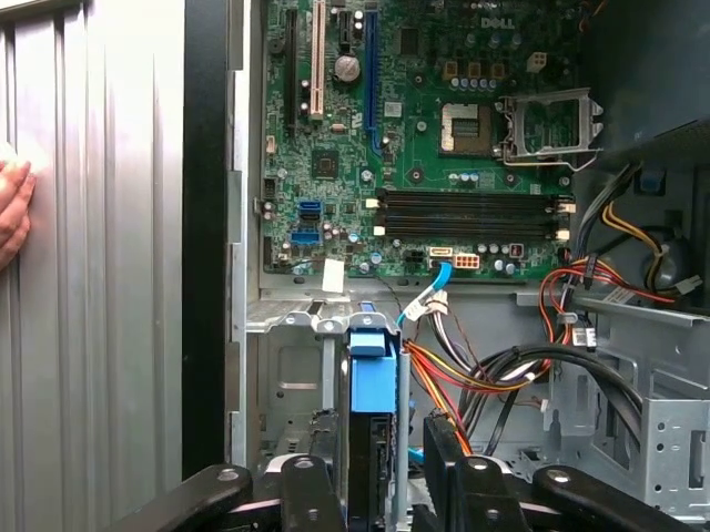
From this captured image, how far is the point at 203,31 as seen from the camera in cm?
18.4

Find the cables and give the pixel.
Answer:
[487, 376]

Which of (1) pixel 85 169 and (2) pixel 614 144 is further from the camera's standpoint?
(1) pixel 85 169

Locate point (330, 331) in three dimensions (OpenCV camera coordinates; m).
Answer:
(-0.012, 0.028, 0.207)

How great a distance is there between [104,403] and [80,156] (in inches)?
8.10

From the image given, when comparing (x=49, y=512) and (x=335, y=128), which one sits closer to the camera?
(x=335, y=128)

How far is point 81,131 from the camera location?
355mm

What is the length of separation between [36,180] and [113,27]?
0.459ft

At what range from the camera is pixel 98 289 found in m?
0.360

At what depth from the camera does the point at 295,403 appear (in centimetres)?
36.5

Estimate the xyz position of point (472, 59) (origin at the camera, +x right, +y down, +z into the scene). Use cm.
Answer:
(9.2, -16.7, 34.2)

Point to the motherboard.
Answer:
(445, 143)

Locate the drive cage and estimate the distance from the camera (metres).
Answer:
(288, 371), 0.365 metres

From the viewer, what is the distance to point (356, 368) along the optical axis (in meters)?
0.209

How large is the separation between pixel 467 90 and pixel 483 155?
5.3cm

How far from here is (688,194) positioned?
0.358m

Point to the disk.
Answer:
[374,438]

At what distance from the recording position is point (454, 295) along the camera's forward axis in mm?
363

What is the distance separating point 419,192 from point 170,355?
0.244 m

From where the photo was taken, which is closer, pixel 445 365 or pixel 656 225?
pixel 445 365

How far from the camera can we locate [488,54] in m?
0.341
